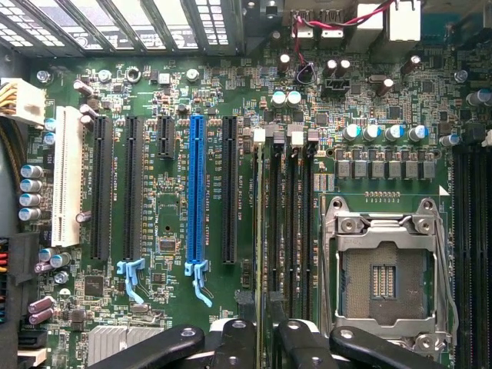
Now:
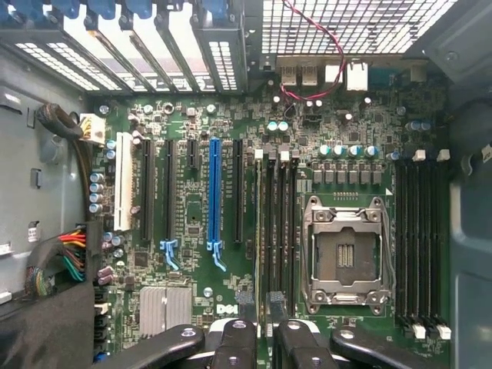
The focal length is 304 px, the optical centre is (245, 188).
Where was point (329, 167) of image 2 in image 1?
[359, 156]
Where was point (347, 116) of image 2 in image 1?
[387, 82]
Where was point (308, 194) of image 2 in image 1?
[329, 195]
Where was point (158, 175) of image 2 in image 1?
[118, 168]
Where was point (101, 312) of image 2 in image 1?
[35, 363]
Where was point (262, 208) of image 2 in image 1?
[264, 214]
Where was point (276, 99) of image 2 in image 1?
[284, 59]
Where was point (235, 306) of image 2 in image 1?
hidden
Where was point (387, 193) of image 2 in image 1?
[442, 192]
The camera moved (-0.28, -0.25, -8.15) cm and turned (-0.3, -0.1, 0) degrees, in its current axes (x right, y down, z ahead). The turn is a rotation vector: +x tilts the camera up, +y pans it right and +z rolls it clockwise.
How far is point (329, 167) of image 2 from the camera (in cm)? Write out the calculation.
In image 1: (359, 156)
Lens distortion: small
Without the rotation = (359, 156) rotated by (0.3, 0.1, 0) degrees = (360, 154)
Shift in x = 360 - 329 = 31 px
Pixels from centre = 360 - 245 = 115 px
Depth = (focal length * move right - pixels from centre * move ahead) / shift = (304 * (-0.28) - 115 * (-8.15)) / 31 = (-85.12 - (-937.25)) / 31 = 852.13 / 31 = 27.5 cm
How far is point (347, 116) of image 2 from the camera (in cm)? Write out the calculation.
In image 1: (387, 82)
Lens distortion: small
Without the rotation = (387, 82) rotated by (0.3, 0.1, 0) degrees = (388, 80)
Shift in x = 388 - 347 = 41 px
Pixels from centre = 388 - 245 = 143 px
Depth = (focal length * move right - pixels from centre * move ahead) / shift = (304 * (-0.28) - 143 * (-8.15)) / 41 = (-85.12 - (-1165.45)) / 41 = 1080.33 / 41 = 26.3 cm
